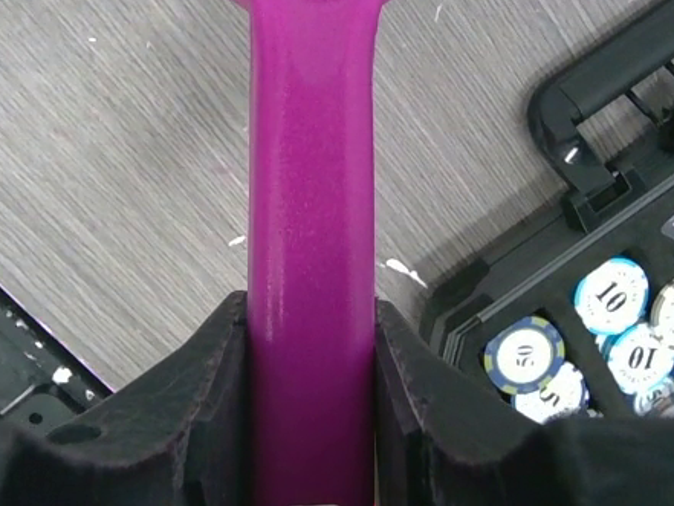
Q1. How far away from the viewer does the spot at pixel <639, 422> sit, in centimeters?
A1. Depth: 3.5 centimeters.

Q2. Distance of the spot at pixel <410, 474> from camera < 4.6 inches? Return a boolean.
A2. true

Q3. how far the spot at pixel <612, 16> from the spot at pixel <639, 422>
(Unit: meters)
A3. I'd say 0.345 meters.

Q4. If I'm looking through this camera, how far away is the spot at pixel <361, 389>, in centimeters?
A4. 11.3 centimeters or so.

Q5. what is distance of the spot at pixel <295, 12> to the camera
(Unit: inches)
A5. 4.5 inches from the camera.

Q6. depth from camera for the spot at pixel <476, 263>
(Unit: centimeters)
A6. Maybe 34.1 centimeters.

